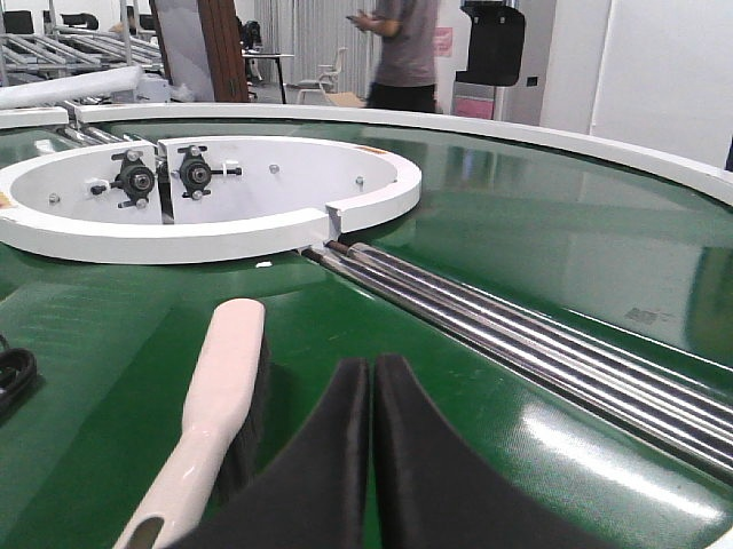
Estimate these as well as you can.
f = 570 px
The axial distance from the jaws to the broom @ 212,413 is 14.9 centimetres.
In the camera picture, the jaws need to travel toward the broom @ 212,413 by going down.
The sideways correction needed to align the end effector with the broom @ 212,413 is 8.1 centimetres left.
